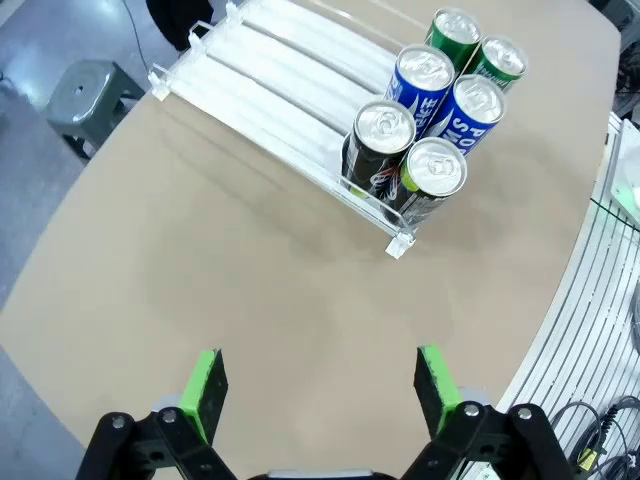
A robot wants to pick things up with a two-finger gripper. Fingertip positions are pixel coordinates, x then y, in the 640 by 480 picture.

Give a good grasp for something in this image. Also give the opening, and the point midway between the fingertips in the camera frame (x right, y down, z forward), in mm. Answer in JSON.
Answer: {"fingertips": [[330, 147], [419, 127]], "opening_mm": 88, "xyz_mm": [50, -96, 315]}

